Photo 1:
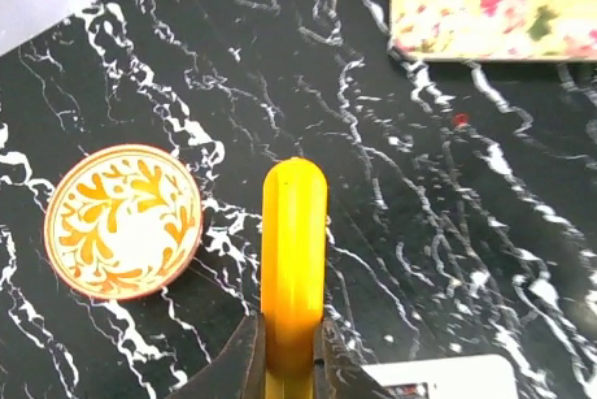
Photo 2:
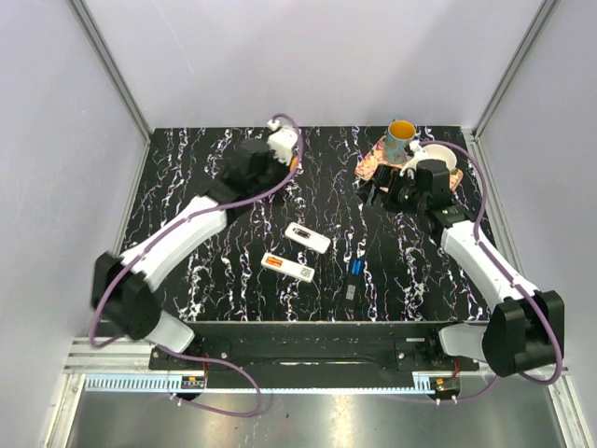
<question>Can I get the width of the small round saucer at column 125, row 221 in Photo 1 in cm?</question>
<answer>11.4 cm</answer>
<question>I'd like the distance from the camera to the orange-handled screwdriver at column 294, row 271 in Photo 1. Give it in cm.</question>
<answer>13.9 cm</answer>
